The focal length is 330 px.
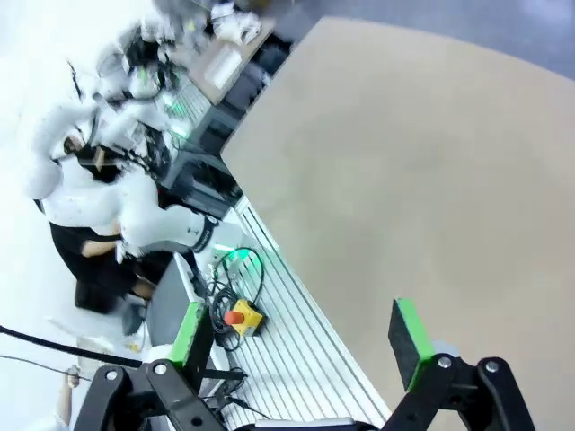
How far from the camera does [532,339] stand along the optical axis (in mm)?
311

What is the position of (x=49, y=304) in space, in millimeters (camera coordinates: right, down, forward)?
(-2198, 767, 2350)

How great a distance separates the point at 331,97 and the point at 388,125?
21.9cm

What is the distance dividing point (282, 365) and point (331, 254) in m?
0.36

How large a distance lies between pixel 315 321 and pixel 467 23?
1.98 metres

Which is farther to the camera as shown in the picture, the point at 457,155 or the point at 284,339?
the point at 284,339

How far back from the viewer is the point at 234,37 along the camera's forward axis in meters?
2.00

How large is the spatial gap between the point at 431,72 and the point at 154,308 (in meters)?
1.33

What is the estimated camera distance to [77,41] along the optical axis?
8.569 ft

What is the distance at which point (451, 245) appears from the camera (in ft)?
1.46

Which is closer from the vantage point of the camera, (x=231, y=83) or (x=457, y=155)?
(x=457, y=155)

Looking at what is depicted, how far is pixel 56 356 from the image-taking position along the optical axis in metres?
2.00

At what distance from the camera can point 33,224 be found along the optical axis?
263.2 cm

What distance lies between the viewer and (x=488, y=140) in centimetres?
44.5

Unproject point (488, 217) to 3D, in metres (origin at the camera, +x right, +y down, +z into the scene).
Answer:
(0.292, -0.006, 0.414)

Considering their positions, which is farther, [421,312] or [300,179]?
[300,179]

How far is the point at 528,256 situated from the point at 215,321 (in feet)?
2.99

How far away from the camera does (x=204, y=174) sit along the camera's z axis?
2.53 meters

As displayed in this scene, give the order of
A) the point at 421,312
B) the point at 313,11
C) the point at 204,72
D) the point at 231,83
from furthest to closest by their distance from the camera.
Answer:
the point at 313,11
the point at 204,72
the point at 231,83
the point at 421,312

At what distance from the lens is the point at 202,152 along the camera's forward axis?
1952 millimetres

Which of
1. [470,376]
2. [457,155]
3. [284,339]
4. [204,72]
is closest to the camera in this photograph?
[470,376]

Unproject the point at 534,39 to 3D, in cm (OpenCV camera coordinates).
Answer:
(132.2, -97.9, 118.1)

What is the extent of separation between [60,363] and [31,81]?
3.04 m
